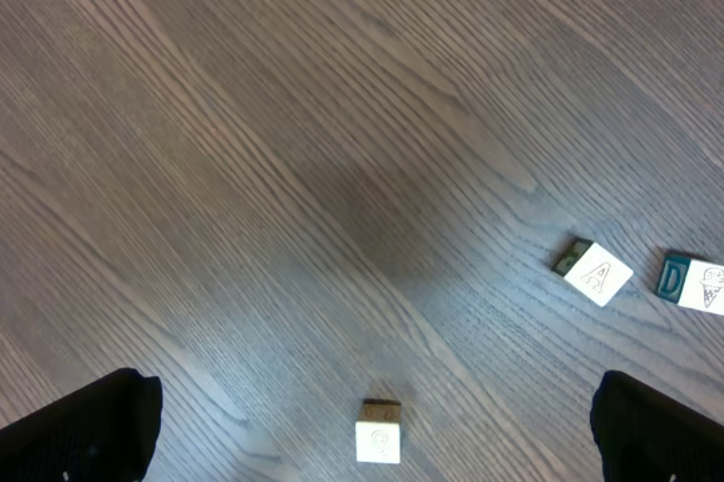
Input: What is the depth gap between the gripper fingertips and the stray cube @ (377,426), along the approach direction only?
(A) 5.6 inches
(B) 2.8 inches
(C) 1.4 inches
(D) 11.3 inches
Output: (A) 5.6 inches
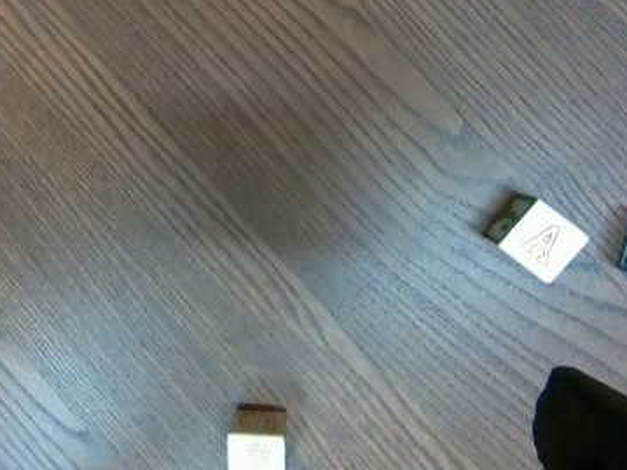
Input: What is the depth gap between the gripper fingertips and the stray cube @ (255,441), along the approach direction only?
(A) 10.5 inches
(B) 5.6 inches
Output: (B) 5.6 inches
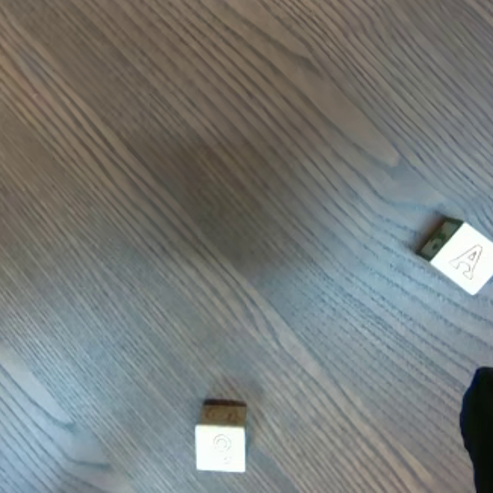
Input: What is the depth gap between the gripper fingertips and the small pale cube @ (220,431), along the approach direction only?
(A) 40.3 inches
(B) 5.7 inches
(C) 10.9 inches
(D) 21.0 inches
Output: (B) 5.7 inches
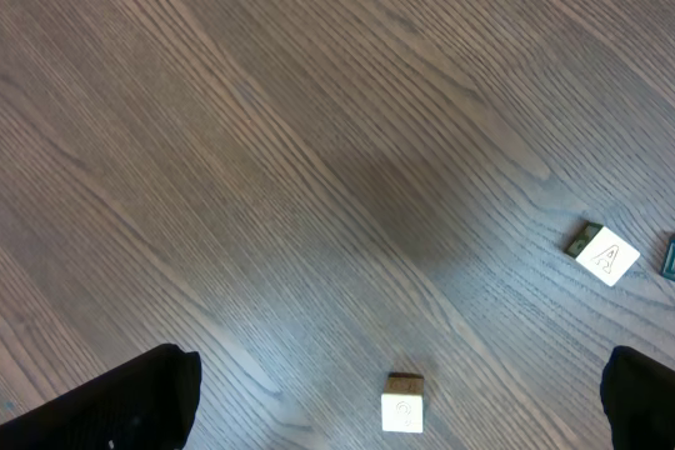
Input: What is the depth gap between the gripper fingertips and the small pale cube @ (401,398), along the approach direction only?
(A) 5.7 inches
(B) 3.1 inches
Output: (A) 5.7 inches
